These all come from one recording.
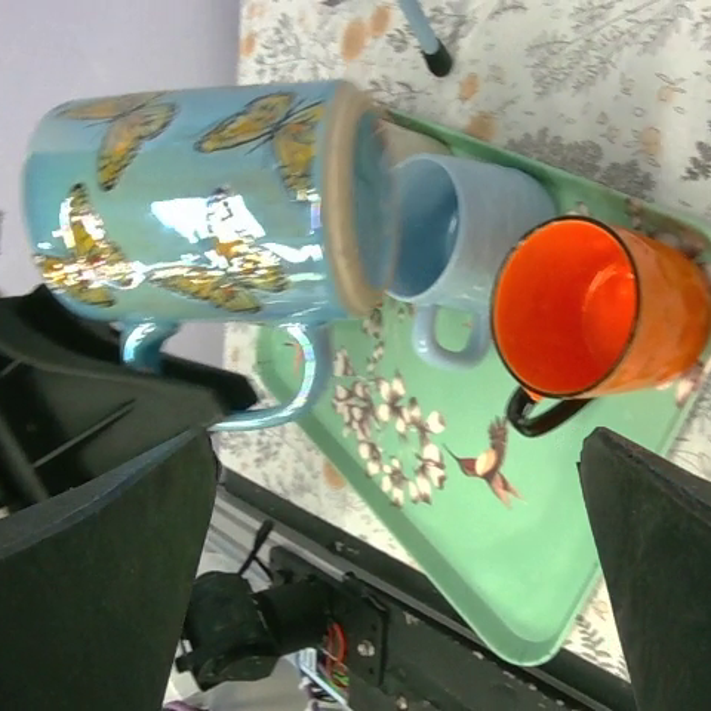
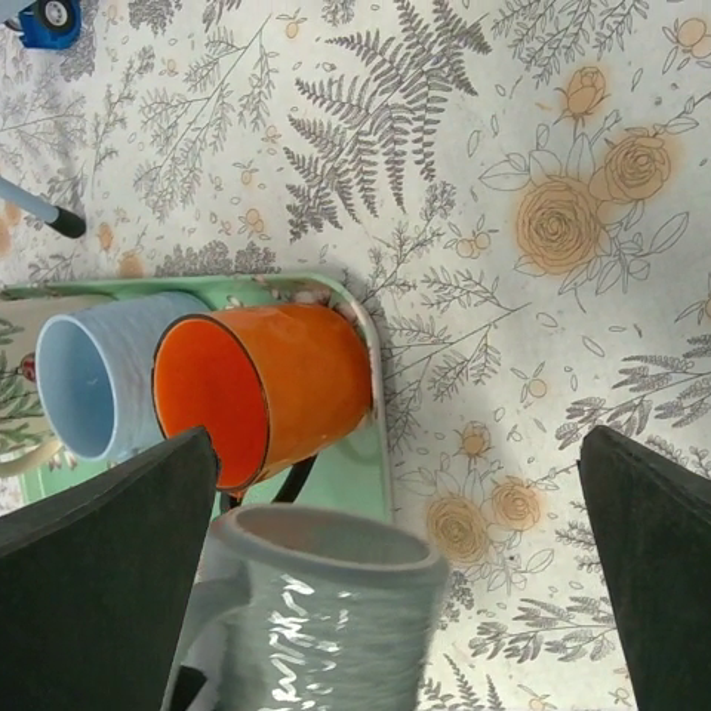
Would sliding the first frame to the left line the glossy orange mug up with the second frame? yes
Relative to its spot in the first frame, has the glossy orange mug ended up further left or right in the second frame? left
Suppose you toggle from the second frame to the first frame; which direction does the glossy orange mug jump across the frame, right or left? right
